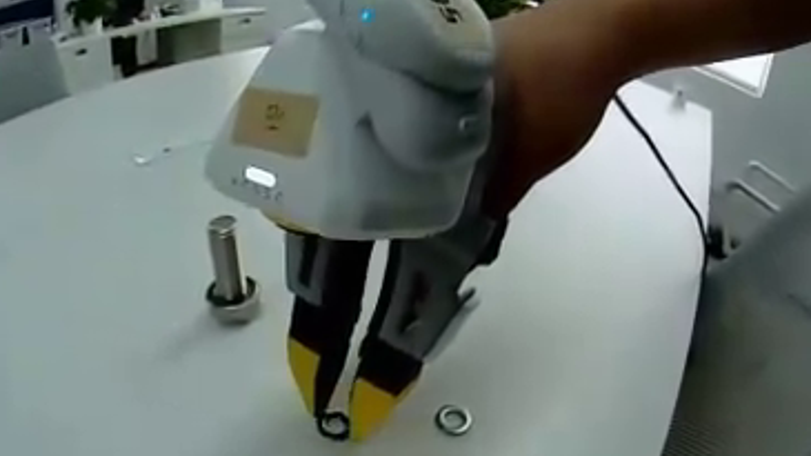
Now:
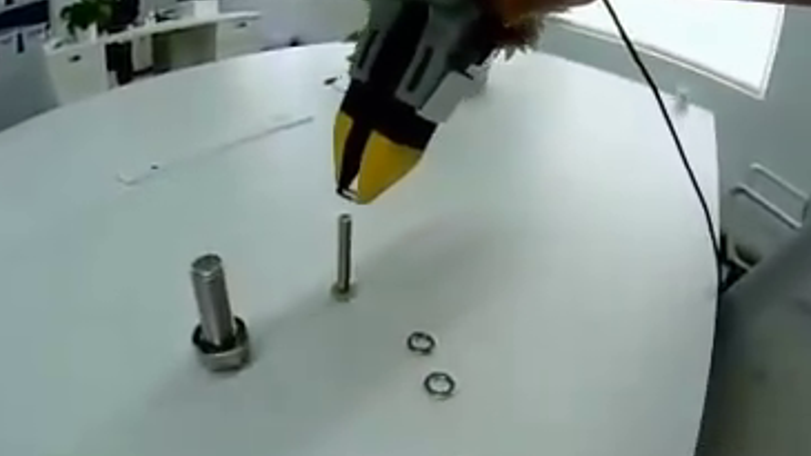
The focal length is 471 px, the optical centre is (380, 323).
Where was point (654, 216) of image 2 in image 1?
[643, 204]
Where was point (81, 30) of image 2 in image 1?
[86, 23]
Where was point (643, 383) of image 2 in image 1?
[625, 349]
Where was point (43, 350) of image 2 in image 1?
[60, 311]
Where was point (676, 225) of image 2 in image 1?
[664, 212]
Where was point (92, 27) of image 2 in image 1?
[97, 21]
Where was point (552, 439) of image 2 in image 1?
[536, 392]
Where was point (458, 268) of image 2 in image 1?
hidden
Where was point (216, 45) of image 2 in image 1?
[221, 39]
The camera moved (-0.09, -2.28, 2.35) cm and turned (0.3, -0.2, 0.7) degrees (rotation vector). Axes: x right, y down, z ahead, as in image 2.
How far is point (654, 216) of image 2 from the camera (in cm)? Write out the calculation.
Same point in image 1: (643, 204)
Lens distortion: too large to triangulate
Depth ≈ 50.1 cm
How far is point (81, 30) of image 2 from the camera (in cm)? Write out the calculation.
Same point in image 1: (86, 23)
Lens distortion: too large to triangulate
Depth ≈ 195.2 cm
